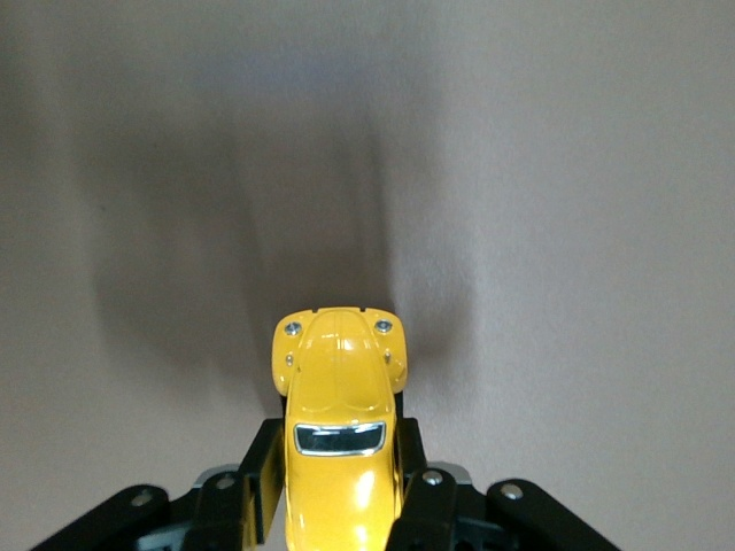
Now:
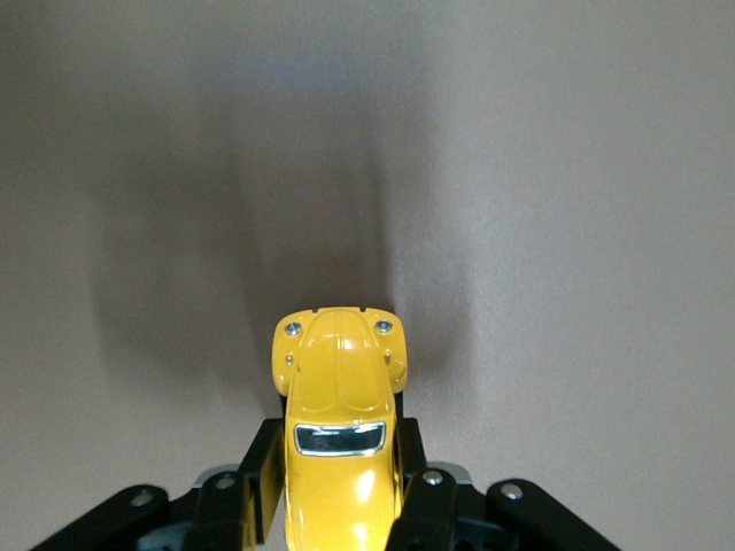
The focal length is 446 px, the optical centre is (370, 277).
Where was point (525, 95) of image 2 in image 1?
[517, 321]
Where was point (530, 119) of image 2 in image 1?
[521, 342]
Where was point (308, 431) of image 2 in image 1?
moved
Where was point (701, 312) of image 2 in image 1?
[681, 502]
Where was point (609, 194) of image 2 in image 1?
[594, 403]
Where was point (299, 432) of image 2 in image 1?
moved
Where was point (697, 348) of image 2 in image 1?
[679, 533]
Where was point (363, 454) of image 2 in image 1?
moved
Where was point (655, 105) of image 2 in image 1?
[635, 327]
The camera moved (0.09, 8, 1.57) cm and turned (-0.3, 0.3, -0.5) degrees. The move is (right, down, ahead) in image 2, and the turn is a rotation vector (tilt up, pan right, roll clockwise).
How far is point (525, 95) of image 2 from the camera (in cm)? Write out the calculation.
Same point in image 1: (517, 321)
Lens distortion: small
Corrected for the turn = (517, 321) rotated by (0.3, -0.3, 0.5) degrees = (514, 320)
Disparity in y = 320 - 95 = 225 px
Pixels from centre = 320 - 277 = 43 px
Depth = (focal length * move down - pixels from centre * move ahead) / disparity = (446 * 8 - 43 * 1.57) / 225 = (3568 - 67.51) / 225 = 3500.49 / 225 = 15.6 cm
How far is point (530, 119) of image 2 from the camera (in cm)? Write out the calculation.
Same point in image 1: (521, 342)
Lens distortion: small
Corrected for the turn = (521, 342) rotated by (0.3, -0.3, 0.5) degrees = (518, 341)
Disparity in y = 341 - 119 = 222 px
Pixels from centre = 341 - 277 = 64 px
Depth = (focal length * move down - pixels from centre * move ahead) / disparity = (446 * 8 - 64 * 1.57) / 222 = (3568 - 100.48) / 222 = 3467.52 / 222 = 15.6 cm
